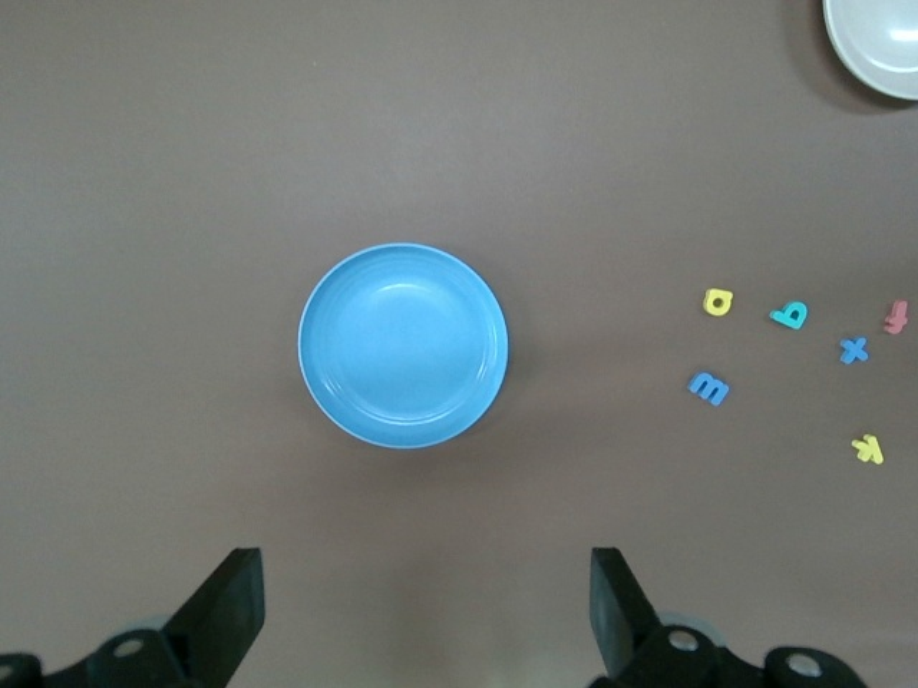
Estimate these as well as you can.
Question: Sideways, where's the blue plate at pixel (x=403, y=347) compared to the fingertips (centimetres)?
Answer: Left by 4.9cm.

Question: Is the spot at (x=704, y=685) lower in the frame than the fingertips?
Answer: Yes.

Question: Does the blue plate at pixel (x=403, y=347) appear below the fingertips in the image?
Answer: No.

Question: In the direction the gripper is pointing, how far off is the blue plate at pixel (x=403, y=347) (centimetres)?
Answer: 38.3cm.

